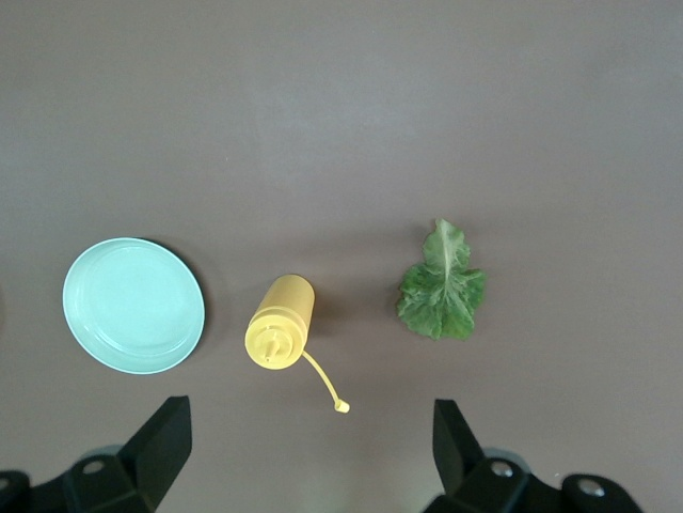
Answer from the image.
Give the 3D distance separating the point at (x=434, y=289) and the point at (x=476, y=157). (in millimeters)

approx. 182 millimeters

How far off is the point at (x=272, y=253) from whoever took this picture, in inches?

approx. 22.6 inches

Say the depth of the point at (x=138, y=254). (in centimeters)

approx. 56.9 centimeters

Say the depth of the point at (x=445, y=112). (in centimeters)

approx. 53.0 centimeters

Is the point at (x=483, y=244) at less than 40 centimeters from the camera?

no

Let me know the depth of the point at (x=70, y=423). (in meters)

approx. 0.639 meters

